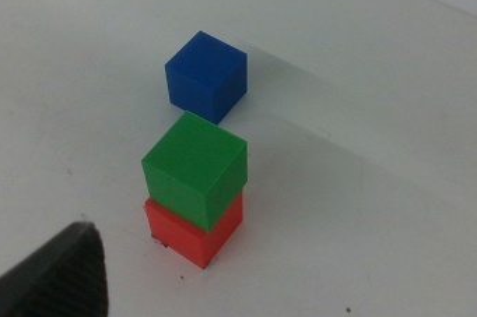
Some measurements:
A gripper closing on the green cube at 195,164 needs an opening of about six centimetres.
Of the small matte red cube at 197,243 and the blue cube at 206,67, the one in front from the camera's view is the small matte red cube.
